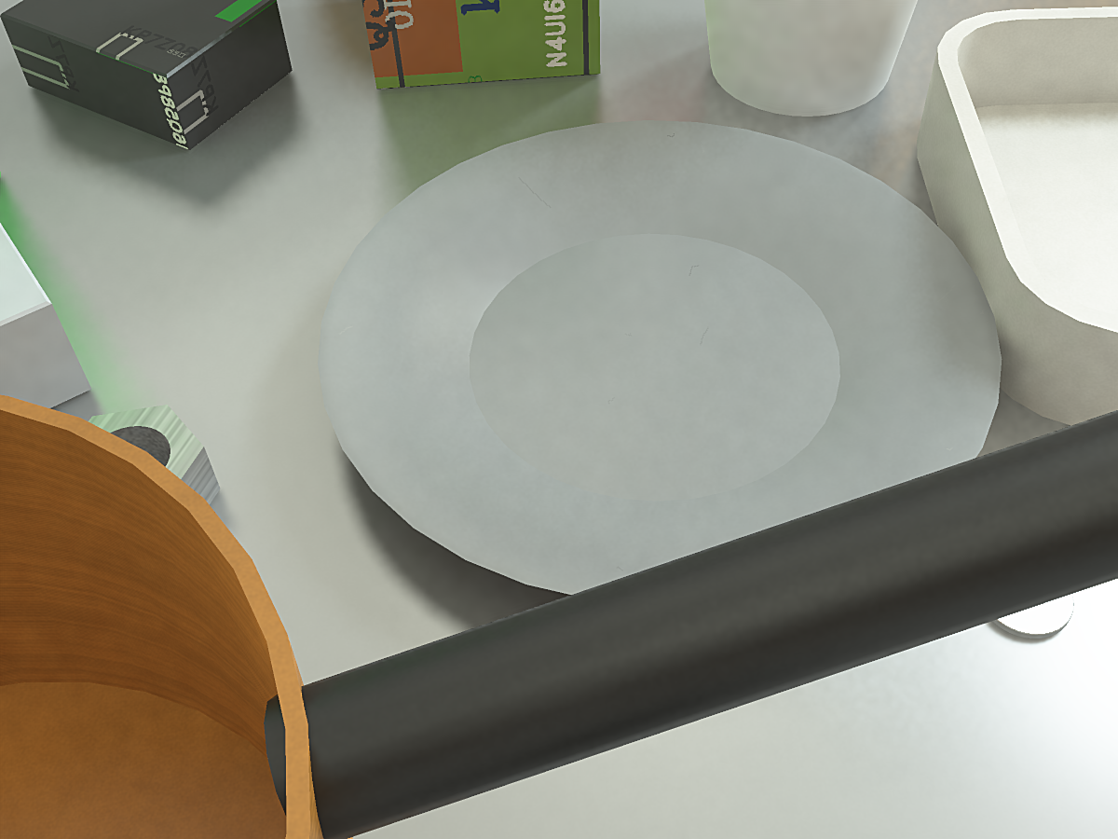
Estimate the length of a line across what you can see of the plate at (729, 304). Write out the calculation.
True size ≈ 17.5 cm
Edge pixels: (337, 437), (943, 232)
Size in the image = √((943 − 337)² + (437 − 232)²) = 640 px
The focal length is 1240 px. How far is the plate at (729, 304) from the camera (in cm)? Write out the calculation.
Depth = focal length × true size / size in the image = 1240 × 17.5 / 640 = 33.9 cm
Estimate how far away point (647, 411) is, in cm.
32.2
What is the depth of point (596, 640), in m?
0.164
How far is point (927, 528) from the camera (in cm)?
16.4
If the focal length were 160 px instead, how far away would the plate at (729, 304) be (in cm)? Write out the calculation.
Depth = focal length × true size / size in the image = 160 × 17.5 / 640 = 4.4 cm
